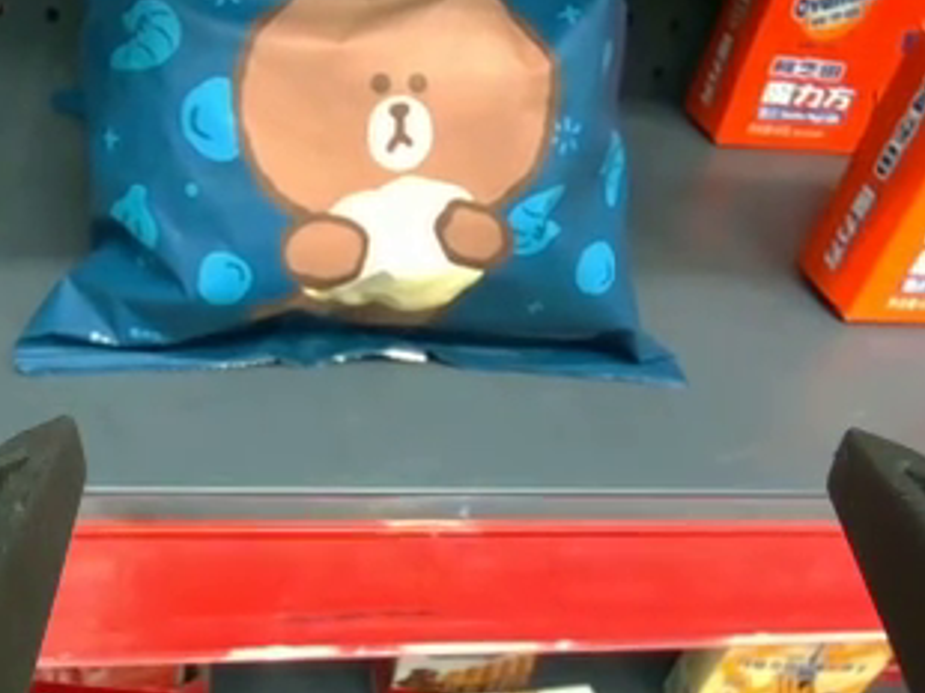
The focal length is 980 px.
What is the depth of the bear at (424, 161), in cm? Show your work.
Actual span ≈ 16.9 cm
Opposite edges: (90, 156), (624, 164)
Span in pixels = √((624 - 90)² + (164 - 156)²) = 534 px
Depth = focal length × actual span / span in pixels = 980 × 16.9 / 534 = 31.0 cm
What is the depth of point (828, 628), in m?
0.322
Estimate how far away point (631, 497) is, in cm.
30.0
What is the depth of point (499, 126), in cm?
29.2
